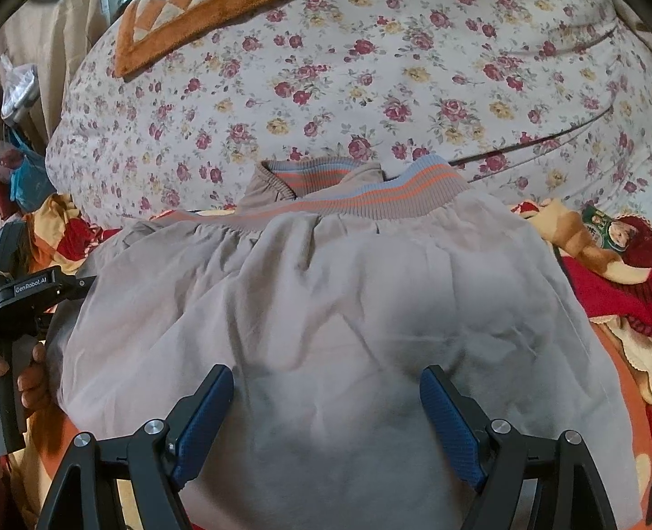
Question: Who is nearer to the camera, the surface at (539, 202) or the surface at (239, 82)?
Answer: The surface at (539, 202), by the look of it.

Question: Tell me if the surface at (543, 221) is beyond 80mm from the camera. Write 1 for yes and 0 for no.
Answer: 1

Question: Length of the straight line joining the surface at (294, 439) and the surface at (543, 221)?
Answer: It comes to 268mm.

Question: Which one is less deep in the scene, the surface at (308, 344) or the surface at (492, 138)?
Answer: Should be the surface at (308, 344).

Question: Please report the distance between the lens and the surface at (290, 526).
Answer: Roughly 70mm from the viewpoint.

